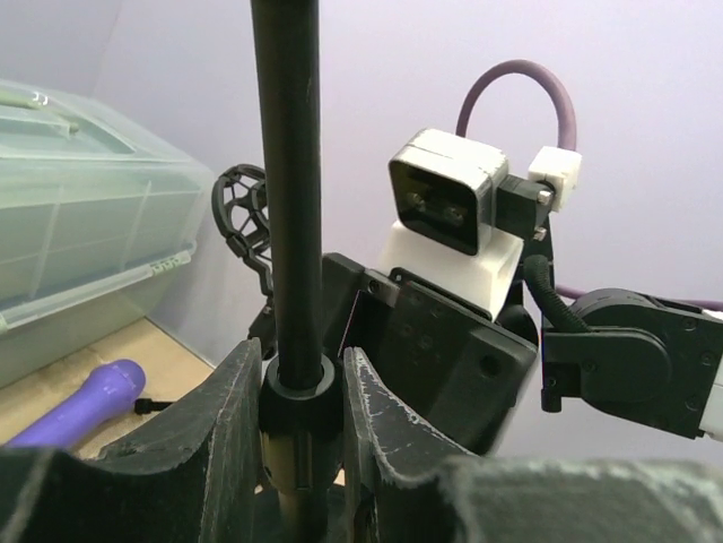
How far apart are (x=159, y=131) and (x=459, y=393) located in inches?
23.90

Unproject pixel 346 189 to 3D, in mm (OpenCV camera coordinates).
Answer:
(-20, -100, 595)

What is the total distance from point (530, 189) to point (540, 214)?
0.01 metres

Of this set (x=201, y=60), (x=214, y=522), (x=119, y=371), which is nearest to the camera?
(x=214, y=522)

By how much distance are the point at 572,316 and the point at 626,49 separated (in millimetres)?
382

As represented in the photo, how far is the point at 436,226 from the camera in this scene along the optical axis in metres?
0.21

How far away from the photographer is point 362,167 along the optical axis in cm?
58.7

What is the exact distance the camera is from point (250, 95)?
0.61 metres

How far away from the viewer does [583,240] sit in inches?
20.80

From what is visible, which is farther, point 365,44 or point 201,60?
point 201,60

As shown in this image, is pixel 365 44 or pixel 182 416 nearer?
pixel 182 416

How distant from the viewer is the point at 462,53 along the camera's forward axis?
0.54 m

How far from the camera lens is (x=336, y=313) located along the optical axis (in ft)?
0.68

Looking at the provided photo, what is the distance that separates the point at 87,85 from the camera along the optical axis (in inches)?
25.73

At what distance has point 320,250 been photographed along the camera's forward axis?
10.2 centimetres

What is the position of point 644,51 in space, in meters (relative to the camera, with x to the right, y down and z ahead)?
(0.275, -0.214, 0.490)

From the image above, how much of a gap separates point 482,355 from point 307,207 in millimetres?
110

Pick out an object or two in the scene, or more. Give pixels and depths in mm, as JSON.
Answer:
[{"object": "microphone", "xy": [87, 396], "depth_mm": 401}]
